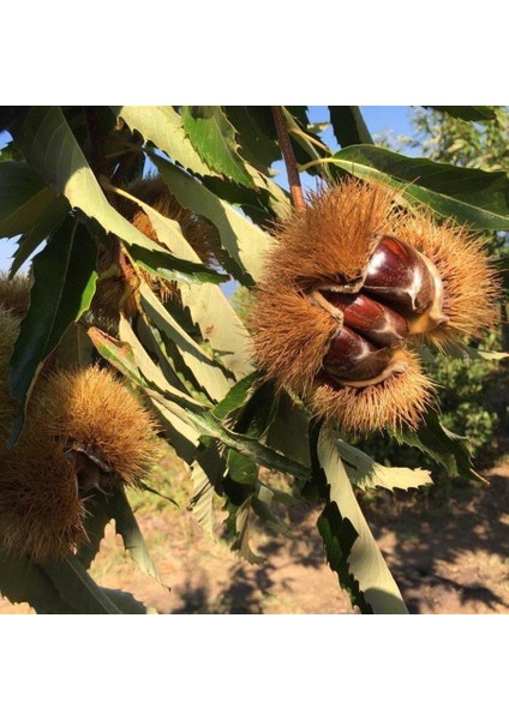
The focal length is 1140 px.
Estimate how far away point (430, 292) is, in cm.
33.9
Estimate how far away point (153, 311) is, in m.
0.419
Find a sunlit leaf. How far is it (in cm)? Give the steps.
Position in the image: (205, 299)
Endpoints: (126, 193), (246, 371)
Size in the image = √((246 − 126)² + (371 − 193)²) = 215 px
Physical size ≈ 8.0 cm
Distance from the camera = focal length × physical size / size in the image = 1140 × 8.0 / 215 = 42.4 cm
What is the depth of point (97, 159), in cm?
42.0
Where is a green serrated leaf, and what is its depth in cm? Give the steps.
Position in the image: (53, 301)
Endpoints: (12, 441), (82, 225)
Size in the image = √((82 − 12)² + (441 − 225)²) = 227 px
Physical size ≈ 7.6 cm
Distance from the camera = focal length × physical size / size in the image = 1140 × 7.6 / 227 = 38.2 cm
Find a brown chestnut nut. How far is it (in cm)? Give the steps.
Position in the image: (370, 318)
Endpoints: (324, 293), (405, 337)
Size in the image = √((405 − 324)² + (337 − 293)²) = 92 px
Physical size ≈ 2.7 cm
Distance from the camera = focal length × physical size / size in the image = 1140 × 2.7 / 92 = 33.5 cm
